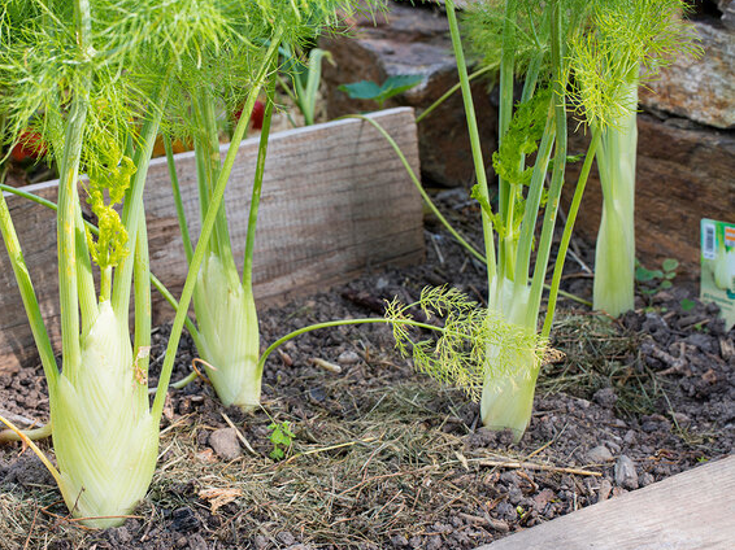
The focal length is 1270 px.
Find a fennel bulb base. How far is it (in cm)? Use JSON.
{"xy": [103, 427], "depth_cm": 72.2}
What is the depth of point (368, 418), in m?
0.860
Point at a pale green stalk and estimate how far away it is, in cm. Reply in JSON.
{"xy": [207, 231], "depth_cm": 72.5}
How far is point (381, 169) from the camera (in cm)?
107.3
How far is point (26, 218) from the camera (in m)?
0.911
